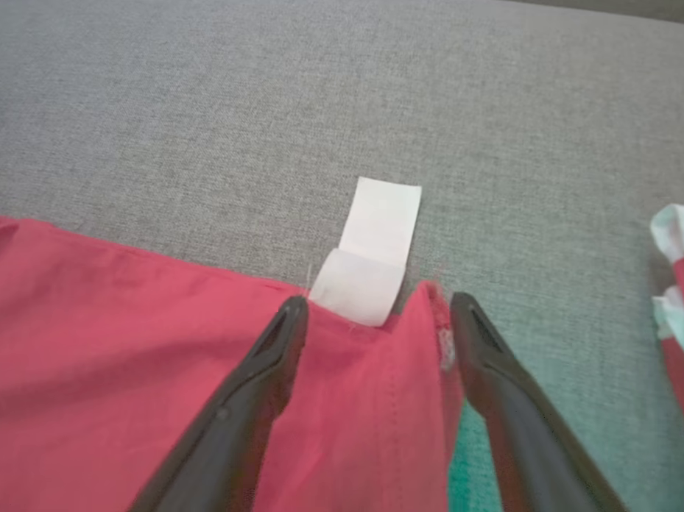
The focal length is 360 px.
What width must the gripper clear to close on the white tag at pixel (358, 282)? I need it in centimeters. 2.6 cm
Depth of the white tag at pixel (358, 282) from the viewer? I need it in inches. 4.8 in
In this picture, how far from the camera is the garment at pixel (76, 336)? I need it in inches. 4.7 in
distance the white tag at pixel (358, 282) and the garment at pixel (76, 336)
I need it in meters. 0.097 m
